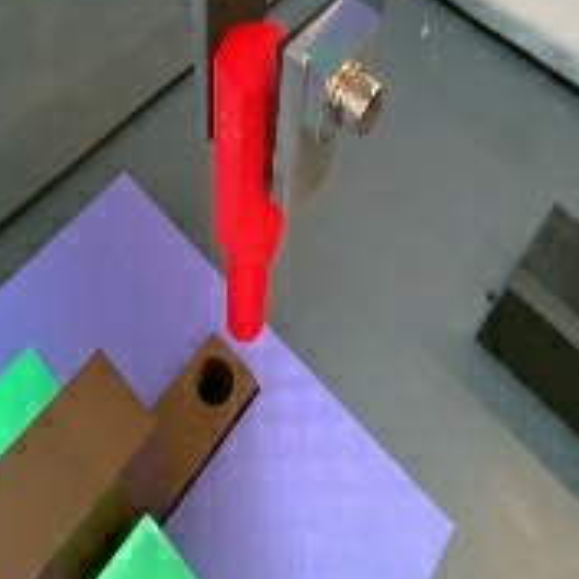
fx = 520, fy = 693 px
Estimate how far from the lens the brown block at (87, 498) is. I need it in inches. 6.1
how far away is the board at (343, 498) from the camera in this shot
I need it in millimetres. 248
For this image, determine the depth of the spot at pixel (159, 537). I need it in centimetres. 17.6
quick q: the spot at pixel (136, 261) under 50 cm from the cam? Yes.
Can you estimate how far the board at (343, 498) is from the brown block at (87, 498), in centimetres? 13.0
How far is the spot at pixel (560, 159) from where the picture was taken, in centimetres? 44.4
